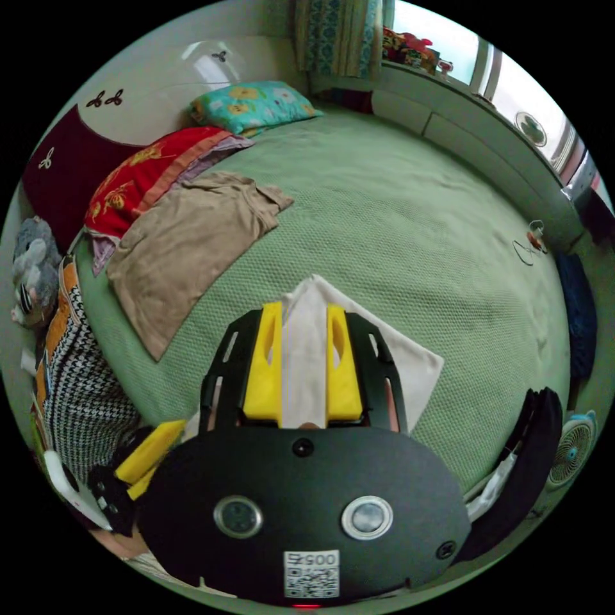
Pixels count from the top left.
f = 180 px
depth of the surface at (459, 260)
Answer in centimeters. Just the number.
34.1
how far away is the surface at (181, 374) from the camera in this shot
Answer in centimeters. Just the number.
26.4
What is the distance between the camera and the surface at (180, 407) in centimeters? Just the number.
24.6
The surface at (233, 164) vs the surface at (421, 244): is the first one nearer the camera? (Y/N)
N.
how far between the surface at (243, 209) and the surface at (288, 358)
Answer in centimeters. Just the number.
30.2
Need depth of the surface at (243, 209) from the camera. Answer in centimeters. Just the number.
32.0
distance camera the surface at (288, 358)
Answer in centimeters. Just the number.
26.7
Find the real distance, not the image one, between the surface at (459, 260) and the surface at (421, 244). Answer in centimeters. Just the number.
11.8
